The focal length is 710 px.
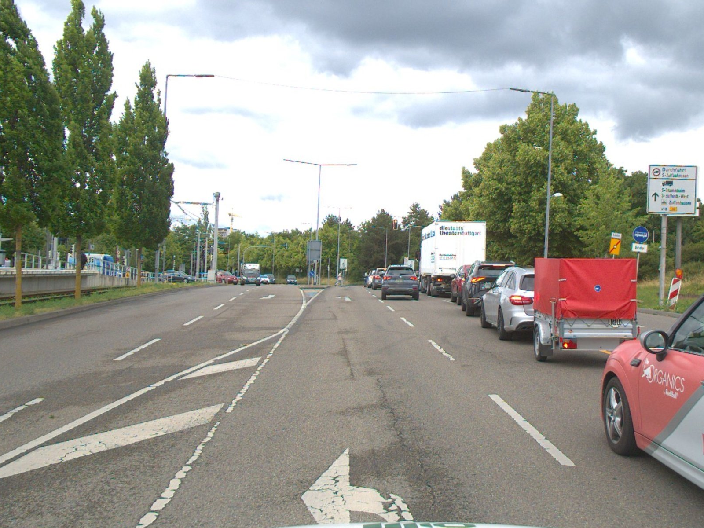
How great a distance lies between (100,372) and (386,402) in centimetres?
413

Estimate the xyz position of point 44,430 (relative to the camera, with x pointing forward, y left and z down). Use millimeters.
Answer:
(6430, 2722, 1411)

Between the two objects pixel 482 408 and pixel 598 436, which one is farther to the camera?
pixel 482 408

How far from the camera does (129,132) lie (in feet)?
116

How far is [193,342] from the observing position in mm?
13270

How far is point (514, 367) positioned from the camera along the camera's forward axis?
418 inches

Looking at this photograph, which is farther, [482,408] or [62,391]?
[62,391]

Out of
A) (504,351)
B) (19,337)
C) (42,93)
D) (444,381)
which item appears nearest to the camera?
(444,381)

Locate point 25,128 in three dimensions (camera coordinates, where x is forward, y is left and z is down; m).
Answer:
(19.39, 8.73, -3.47)

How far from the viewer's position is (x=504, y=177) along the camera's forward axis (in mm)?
44033

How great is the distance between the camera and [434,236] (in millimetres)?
36288

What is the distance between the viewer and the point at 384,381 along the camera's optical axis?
9.06 metres

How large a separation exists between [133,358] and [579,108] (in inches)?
1596

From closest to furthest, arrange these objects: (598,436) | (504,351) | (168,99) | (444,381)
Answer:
(598,436)
(444,381)
(504,351)
(168,99)

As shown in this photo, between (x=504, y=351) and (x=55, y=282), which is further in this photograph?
(x=55, y=282)

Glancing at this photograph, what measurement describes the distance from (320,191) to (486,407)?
62.2m

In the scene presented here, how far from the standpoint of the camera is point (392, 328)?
16703 millimetres

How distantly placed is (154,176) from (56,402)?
29.0 metres

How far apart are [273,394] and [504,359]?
4587 mm

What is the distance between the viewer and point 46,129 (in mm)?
20753

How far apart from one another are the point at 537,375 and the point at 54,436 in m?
6.28

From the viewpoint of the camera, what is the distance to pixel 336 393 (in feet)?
27.2

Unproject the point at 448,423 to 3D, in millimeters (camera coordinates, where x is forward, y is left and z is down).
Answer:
(6850, -936, 1471)
